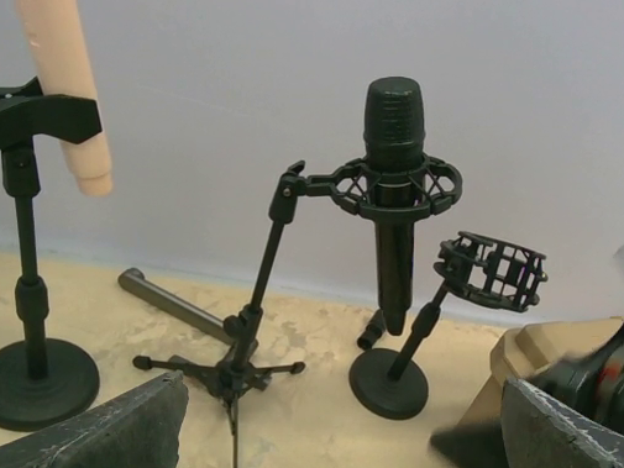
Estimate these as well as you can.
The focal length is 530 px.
(1) What's the sideways correction so the jaws line up with the empty shock-mount stand at x=492, y=269 (cm)? Round it.
Solution: 12 right
(2) how far do the fingers have to go forward to get to the clip stand at x=32, y=246
In cm, please. Round it.
Solution: 23
(3) Is the clip stand at x=32, y=246 sitting left or right of the fingertips?
Solution: left
